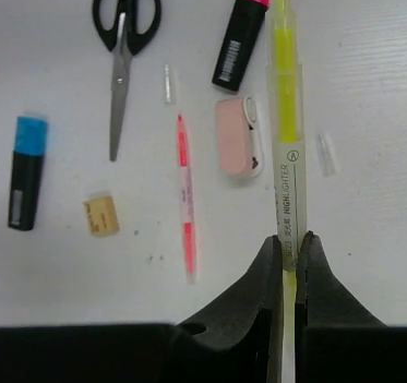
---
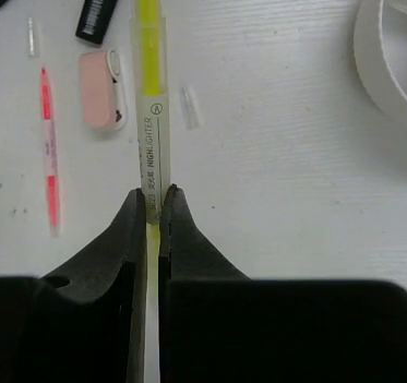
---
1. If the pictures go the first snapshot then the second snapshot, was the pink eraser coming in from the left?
No.
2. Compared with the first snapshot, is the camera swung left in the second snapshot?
No.
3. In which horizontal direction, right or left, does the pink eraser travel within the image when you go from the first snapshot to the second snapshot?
Left.
